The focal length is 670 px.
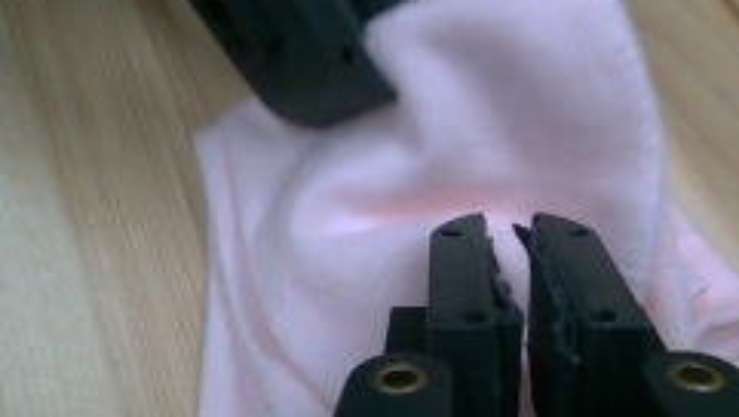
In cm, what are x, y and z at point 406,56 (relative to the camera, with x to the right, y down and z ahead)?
(0.6, -2.3, 10.4)

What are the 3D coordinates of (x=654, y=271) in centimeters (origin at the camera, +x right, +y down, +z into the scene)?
(4.3, 1.0, 9.7)

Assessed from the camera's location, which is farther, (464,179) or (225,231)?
(225,231)

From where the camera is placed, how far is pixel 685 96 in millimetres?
160

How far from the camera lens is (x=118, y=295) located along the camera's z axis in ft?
0.433

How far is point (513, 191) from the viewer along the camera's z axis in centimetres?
10.1

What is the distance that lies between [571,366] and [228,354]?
7.5 centimetres

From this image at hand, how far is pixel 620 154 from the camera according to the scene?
0.316ft

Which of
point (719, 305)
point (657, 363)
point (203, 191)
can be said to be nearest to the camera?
point (657, 363)

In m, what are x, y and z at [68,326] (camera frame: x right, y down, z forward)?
(-0.054, 0.022, 0.129)

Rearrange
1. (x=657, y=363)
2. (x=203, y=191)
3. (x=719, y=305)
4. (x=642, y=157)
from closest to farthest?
(x=657, y=363), (x=642, y=157), (x=719, y=305), (x=203, y=191)

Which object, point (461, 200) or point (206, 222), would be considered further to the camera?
point (206, 222)

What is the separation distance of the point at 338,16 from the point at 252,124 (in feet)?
0.120

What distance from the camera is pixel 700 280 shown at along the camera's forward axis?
126 millimetres

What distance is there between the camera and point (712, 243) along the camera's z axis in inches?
5.56

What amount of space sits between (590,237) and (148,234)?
9.1 cm

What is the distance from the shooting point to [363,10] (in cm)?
12.1

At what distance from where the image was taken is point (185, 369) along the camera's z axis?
126 mm

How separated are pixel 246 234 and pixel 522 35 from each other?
63 millimetres

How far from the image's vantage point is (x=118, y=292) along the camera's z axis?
0.435 feet

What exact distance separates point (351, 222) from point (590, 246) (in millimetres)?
38

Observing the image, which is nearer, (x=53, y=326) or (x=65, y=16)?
(x=53, y=326)

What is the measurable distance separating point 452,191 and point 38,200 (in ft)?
0.285
